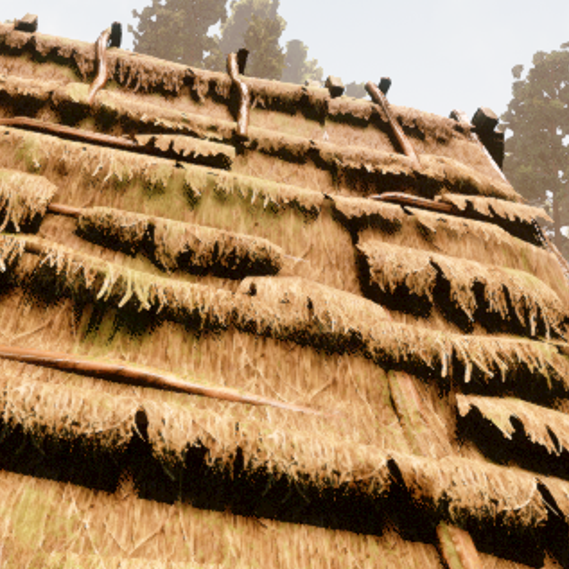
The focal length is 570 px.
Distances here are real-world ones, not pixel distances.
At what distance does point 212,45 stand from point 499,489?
2569 inches

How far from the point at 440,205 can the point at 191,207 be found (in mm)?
2681

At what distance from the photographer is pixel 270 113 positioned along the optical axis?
6.81m

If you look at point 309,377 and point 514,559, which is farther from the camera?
point 309,377

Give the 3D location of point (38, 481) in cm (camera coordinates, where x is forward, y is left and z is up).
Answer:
(297, 127, -100)

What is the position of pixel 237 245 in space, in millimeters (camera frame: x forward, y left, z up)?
(4612, 384, 328)

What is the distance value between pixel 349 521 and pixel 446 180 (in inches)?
167

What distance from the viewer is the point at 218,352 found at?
398cm

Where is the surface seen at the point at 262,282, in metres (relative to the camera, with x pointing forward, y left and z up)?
(4.46, 0.18, 0.03)

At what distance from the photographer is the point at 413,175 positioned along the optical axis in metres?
6.47

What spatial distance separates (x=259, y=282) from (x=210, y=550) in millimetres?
1920

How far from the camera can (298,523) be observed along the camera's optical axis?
3342 mm

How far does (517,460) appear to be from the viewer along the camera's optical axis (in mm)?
4080

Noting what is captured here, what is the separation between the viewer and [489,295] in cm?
513

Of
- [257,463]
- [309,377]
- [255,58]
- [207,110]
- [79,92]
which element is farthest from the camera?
[255,58]

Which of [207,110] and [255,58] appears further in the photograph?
[255,58]

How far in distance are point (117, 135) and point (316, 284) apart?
8.46 feet

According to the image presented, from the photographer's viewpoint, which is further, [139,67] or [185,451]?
[139,67]

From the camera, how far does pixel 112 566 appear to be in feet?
9.10

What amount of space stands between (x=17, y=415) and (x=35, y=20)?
5.59 metres

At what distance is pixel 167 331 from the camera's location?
3.94 metres

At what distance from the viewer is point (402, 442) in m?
3.91

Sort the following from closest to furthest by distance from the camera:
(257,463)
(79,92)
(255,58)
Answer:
1. (257,463)
2. (79,92)
3. (255,58)
